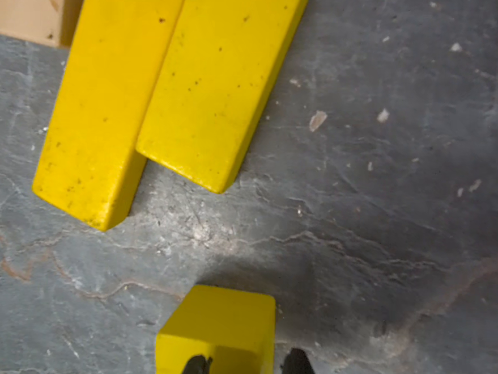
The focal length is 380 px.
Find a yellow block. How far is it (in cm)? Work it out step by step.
Pixel: (245, 3)
Endpoints: (169, 46), (271, 87)
Apparent size = sqrt((271 - 169)^2 + (87 - 46)^2) = 110 px
True size: about 3.1 cm
Distance from the camera = focal length * true size / apparent size = 380 * 3.1 / 110 = 10.7 cm
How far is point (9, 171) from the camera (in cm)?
14.5
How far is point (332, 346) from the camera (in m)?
0.127
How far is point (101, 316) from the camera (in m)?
0.145
